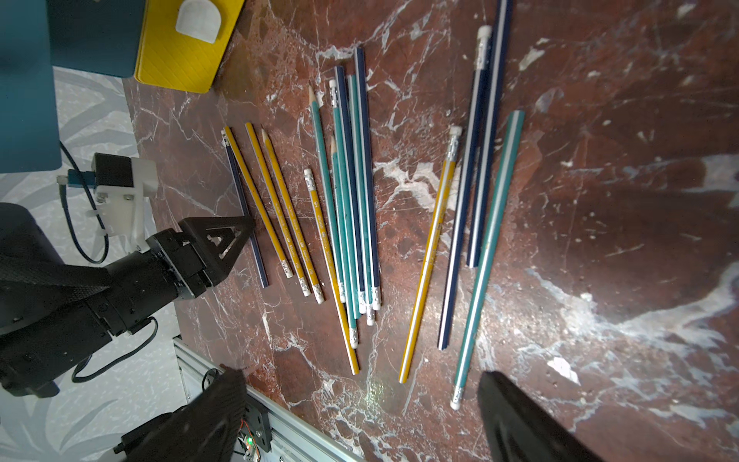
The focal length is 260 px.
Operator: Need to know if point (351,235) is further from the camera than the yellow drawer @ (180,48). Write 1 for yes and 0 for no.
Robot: 0
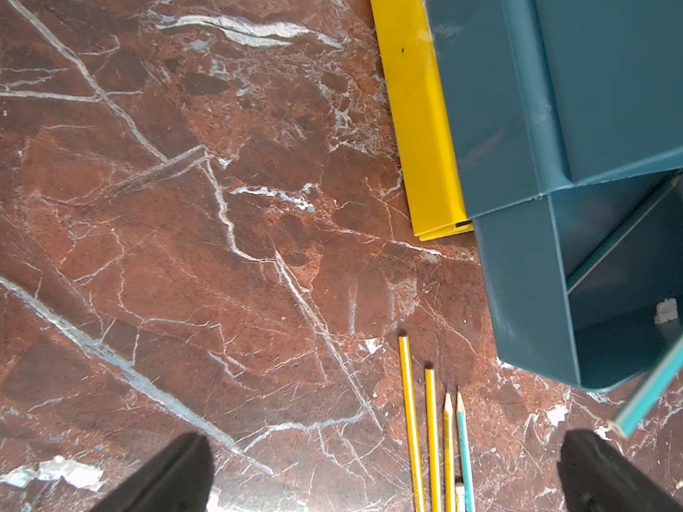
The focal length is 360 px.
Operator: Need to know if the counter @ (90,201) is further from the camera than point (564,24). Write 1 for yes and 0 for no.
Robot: 1
